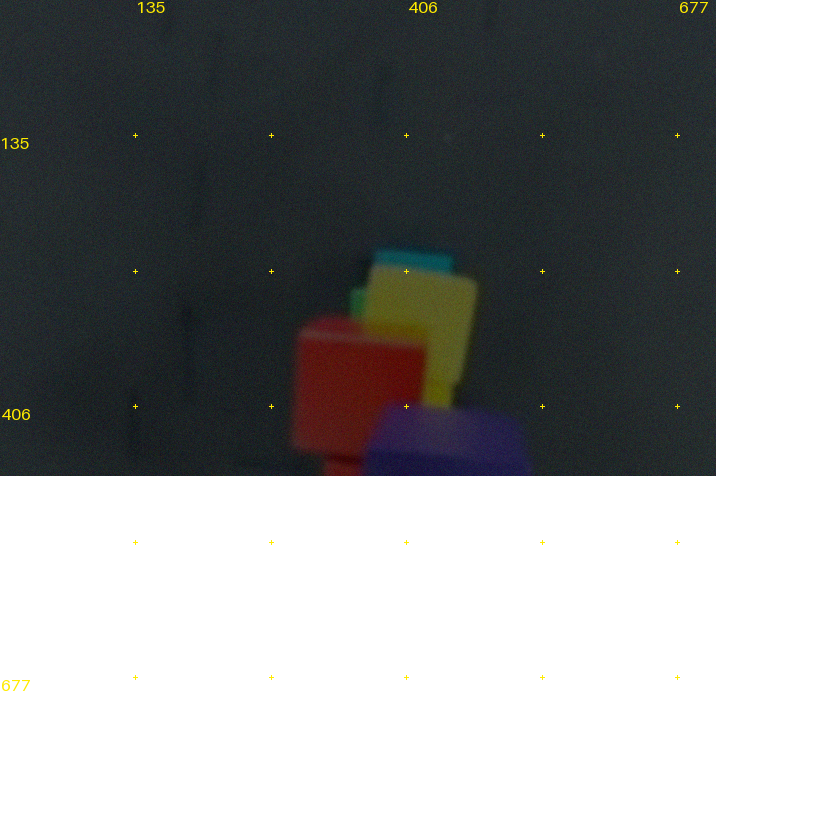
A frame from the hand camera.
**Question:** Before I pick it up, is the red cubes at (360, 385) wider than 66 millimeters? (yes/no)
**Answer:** No.

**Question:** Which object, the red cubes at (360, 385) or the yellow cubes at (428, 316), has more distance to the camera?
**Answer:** The yellow cubes.

